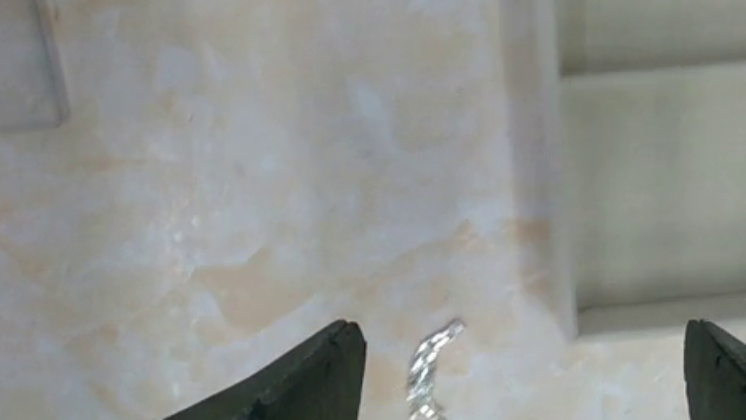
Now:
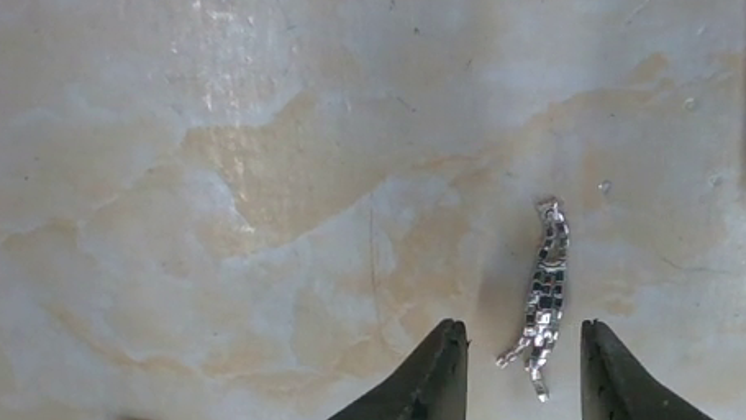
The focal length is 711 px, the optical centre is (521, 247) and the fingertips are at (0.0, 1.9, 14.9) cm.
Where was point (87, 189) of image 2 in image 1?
[128, 305]
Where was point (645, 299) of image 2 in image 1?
[475, 364]
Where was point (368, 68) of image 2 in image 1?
[304, 231]
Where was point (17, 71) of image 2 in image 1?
[95, 236]
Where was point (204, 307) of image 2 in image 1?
[196, 379]
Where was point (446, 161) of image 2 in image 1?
[351, 282]
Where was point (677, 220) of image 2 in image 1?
[488, 313]
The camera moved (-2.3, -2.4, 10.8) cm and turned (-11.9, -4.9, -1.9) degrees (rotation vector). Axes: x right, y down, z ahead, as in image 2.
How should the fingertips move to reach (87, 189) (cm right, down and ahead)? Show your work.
Match in image 1: (128, 305)
Lens distortion: small
Corrected for the turn = (128, 305) rotated by (11.9, 4.9, 1.9) degrees = (203, 146)
Parallax in x = 203 - 87 = 116 px
Pixels from centre = 203 - 521 = -318 px
Depth = (focal length * move right - pixels from centre * move ahead) / parallax = (711 * (-2.3) - (-318) * 10.8) / 116 = (-1635.3 - (-3434.4)) / 116 = 1799.1 / 116 = 15.5 cm
Right of the camera = (x - centre x) * depth / focal length = (87 - 521) * 15.5 / 711 = -9.5 cm
Down from the camera = (y - centre y) * depth / focal length = (189 - 247) * 15.5 / 711 = -1.3 cm
From the fingertips = (right, down, depth) - fingertips = (-9.5, -1.3, 15.5) - (0.0, 1.9, 14.9) = (-9.5, -3.2, 0.6) cm
Between the fingers? no
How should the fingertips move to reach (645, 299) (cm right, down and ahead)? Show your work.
Match in image 1: (475, 364)
Lens distortion: small
Corrected for the turn = (475, 364) rotated by (11.9, 4.9, 1.9) degrees = (535, 215)
Parallax in x = 535 - 645 = -110 px
Pixels from centre = 535 - 521 = 14 px
Depth = (focal length * move right - pixels from centre * move ahead) / parallax = (711 * (-2.3) - 14 * 10.8) / (-110) = (-1635.3 - 151.2) / (-110) = -1786.5 / (-110) = 16.2 cm
Right of the camera = (x - centre x) * depth / focal length = (645 - 521) * 16.2 / 711 = 2.8 cm
Down from the camera = (y - centre y) * depth / focal length = (299 - 247) * 16.2 / 711 = 1.2 cm
From the fingertips = (right, down, depth) - fingertips = (2.8, 1.2, 16.2) - (0.0, 1.9, 14.9) = (2.8, -0.7, 1.3) cm
Between the fingers? maybe
